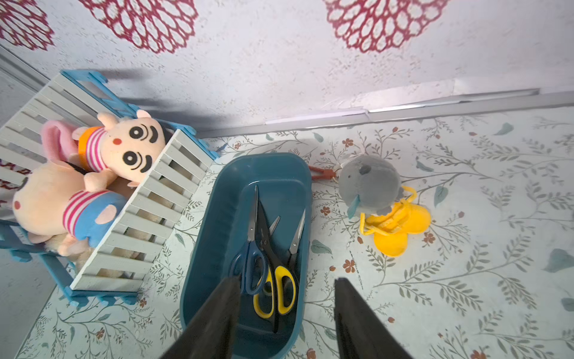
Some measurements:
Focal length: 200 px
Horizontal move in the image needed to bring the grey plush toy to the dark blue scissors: left.
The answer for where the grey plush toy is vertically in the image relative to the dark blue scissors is up.
